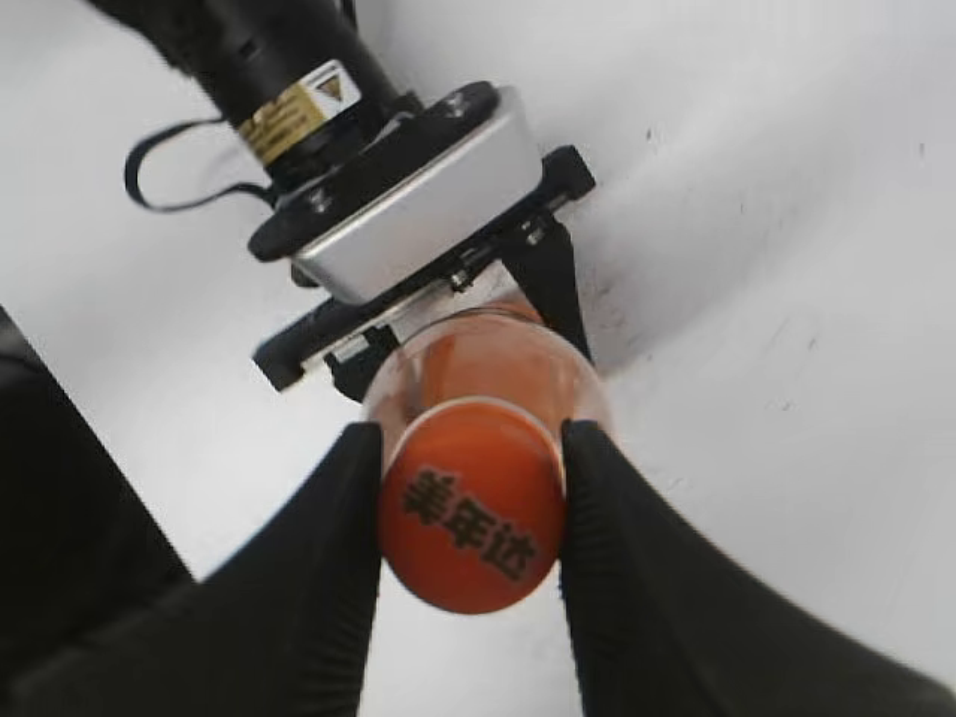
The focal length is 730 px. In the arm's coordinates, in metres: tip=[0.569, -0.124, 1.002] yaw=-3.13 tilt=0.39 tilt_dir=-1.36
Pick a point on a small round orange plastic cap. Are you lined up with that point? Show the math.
Small round orange plastic cap: at (471, 516)
Spot straight below the gripper: (474, 485)
Offset right in the image: about 0.001 m
Offset up in the image: about 0.001 m
Image right, in the arm's axes = (cos(yaw), sin(yaw)) = (cos(-3.13), sin(-3.13)) = (-1.000, -0.012)
Image up, in the arm's axes = (-sin(yaw), cos(yaw)) = (0.012, -1.000)
Move = offset right * image right + offset up * image up = 0.001 * (-1.000, -0.012) + 0.001 * (0.012, -1.000) = (-0.001, -0.001) m
Target = tip + move = (0.569, -0.124) + (-0.001, -0.001) = (0.568, -0.125) m
Length of the move = sqrt((-0.001)^2 + (-0.001)^2) = 0.001 m
Lined up (within 0.02 m)? 0.001 < 0.02, so yes
